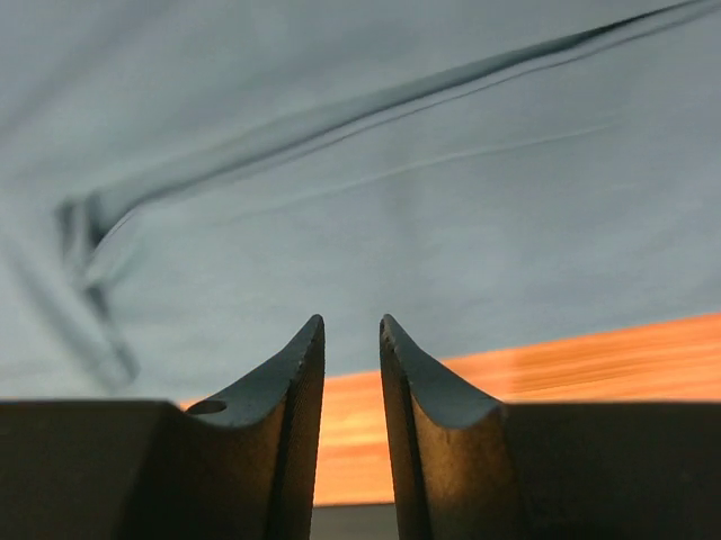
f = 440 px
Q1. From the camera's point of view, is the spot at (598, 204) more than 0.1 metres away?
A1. yes

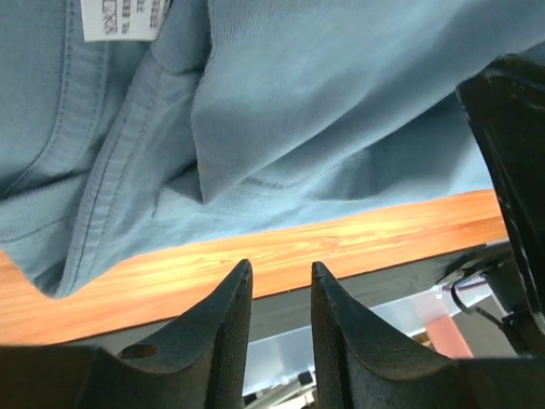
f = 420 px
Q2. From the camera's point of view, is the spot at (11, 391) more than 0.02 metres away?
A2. yes

